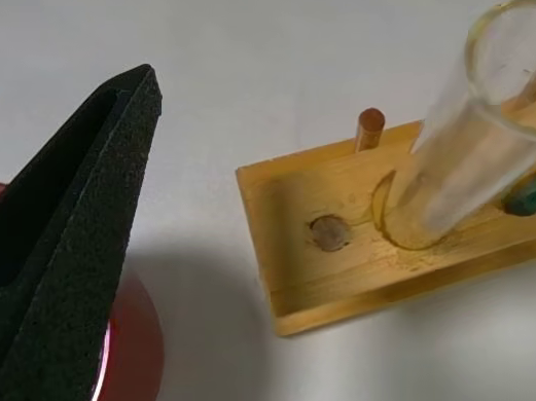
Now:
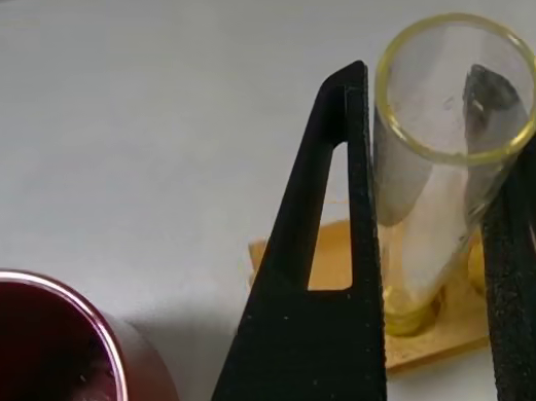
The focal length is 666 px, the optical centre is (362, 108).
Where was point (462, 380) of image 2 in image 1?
[471, 309]
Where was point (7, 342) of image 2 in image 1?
out of view
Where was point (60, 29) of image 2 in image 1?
out of view
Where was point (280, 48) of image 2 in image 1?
out of view
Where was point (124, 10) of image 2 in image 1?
out of view
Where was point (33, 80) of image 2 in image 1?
out of view
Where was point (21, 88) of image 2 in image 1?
out of view
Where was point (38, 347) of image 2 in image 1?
hidden
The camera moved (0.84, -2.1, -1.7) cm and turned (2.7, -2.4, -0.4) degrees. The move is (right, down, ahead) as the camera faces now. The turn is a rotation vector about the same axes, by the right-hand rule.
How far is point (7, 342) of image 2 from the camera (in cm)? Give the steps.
Match in image 1: out of view, so can't triangulate
Estimated depth ≈ 22.5 cm
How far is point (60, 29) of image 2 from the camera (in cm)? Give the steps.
Match in image 1: out of view, so can't triangulate
Estimated depth ≈ 33.0 cm
